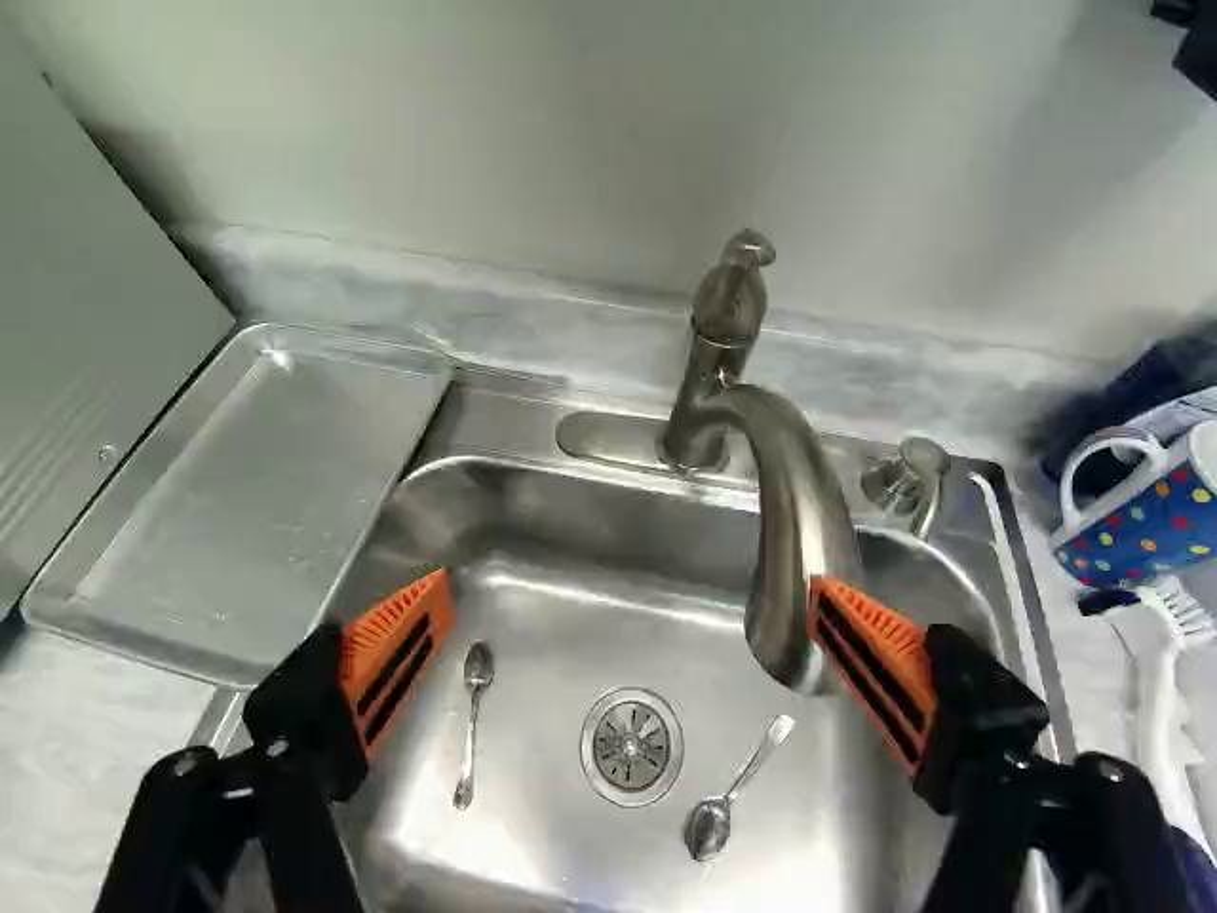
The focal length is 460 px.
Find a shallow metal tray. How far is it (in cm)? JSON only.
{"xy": [251, 499], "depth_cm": 40.4}
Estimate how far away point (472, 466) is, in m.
0.441
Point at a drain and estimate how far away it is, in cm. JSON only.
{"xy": [632, 746], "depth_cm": 51.3}
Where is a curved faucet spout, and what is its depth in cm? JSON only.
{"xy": [795, 543], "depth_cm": 18.8}
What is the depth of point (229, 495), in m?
0.405
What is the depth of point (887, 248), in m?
0.354
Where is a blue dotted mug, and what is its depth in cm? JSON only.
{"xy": [1149, 510], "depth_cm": 32.4}
